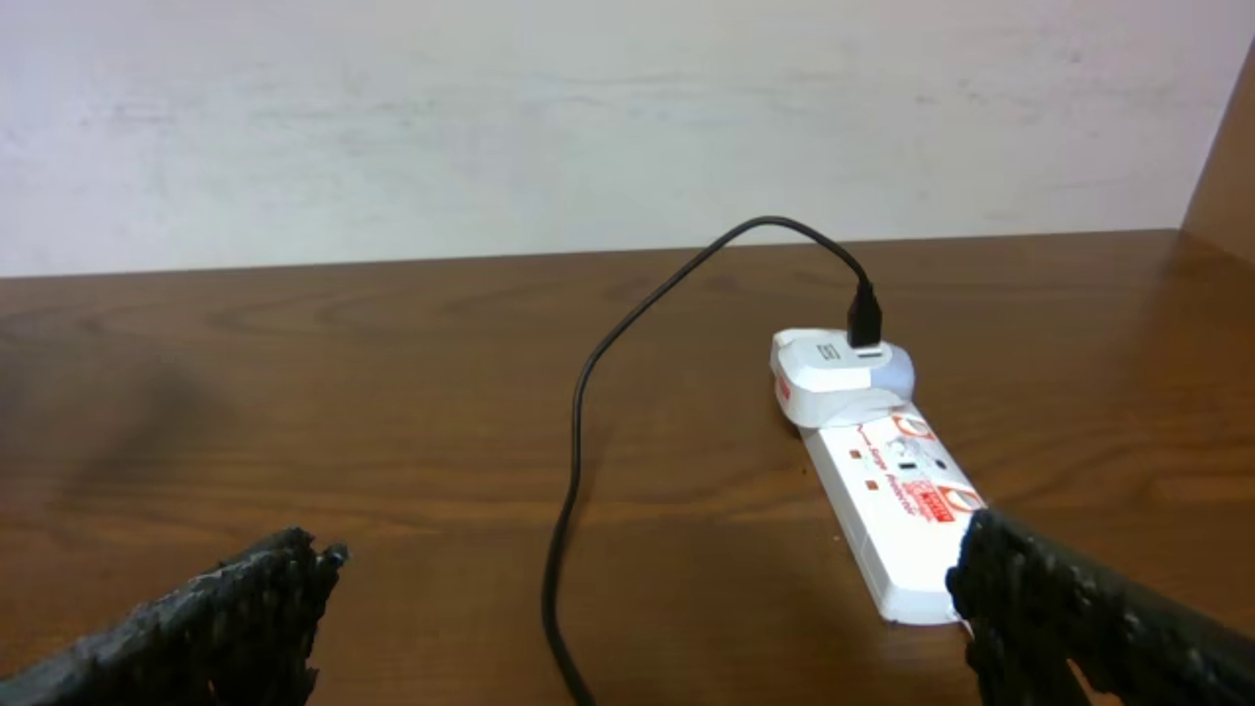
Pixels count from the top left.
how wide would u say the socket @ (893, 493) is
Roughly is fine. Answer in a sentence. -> The breadth of the socket @ (893, 493) is about 7 cm.
